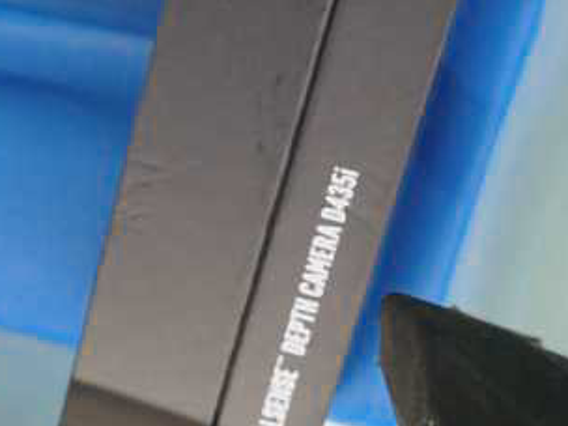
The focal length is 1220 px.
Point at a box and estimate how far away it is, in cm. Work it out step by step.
Pixel: (281, 170)
Edges: (134, 138), (388, 214)
Span in the image = √((388 - 134)² + (214 - 138)²) = 265 px
Real span ≈ 5.1 cm
Distance = focal length × real span / span in the image = 1220 × 5.1 / 265 = 23.5 cm
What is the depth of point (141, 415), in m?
0.247
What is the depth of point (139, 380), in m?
0.245
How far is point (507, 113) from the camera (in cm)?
30.3
